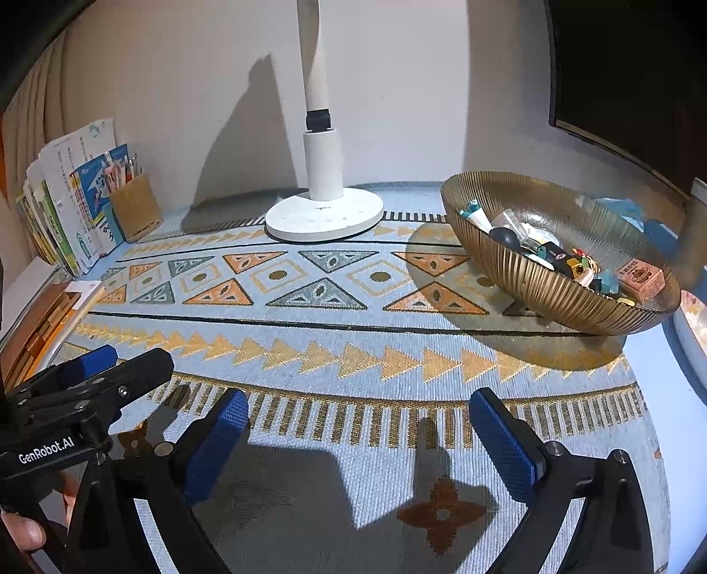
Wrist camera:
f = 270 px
Q: What's the range from the camera to pixel (x=321, y=208)?
A: 335 mm
Q: Find the distance between pixel (x=586, y=362) and the camera.
A: 155 mm
Q: Tell me if pixel (x=406, y=366) is beyond 70 mm from the camera.
A: yes
